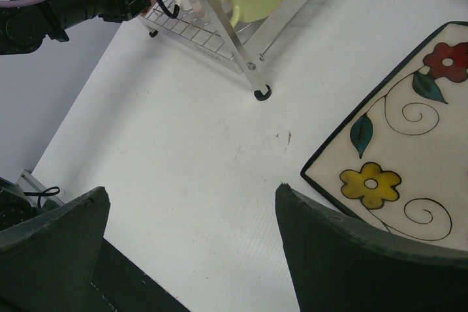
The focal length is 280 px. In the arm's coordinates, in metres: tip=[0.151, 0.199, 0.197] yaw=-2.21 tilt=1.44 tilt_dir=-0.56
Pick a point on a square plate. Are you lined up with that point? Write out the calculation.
Square plate: at (412, 136)
Going straight down, the gripper lands at: (296, 253)
Error right in the picture: about 0.128 m
Error up in the picture: about 0.086 m
Picture right, in the arm's axes = (cos(yaw), sin(yaw)) = (cos(-2.21), sin(-2.21)) = (-0.597, -0.803)
Picture up, in the arm's axes = (-sin(yaw), cos(yaw)) = (0.803, -0.597)
Move = error right * picture right + error up * picture up = 0.128 * (-0.597, -0.803) + 0.086 * (0.803, -0.597) = (-0.007, -0.154) m
Target = tip + move = (0.151, 0.199) + (-0.007, -0.154) = (0.144, 0.045) m
Length of the move = sqrt((-0.007)^2 + (-0.154)^2) = 0.154 m
Lined up (within 0.02 m)? 0.154 >= 0.02, so no
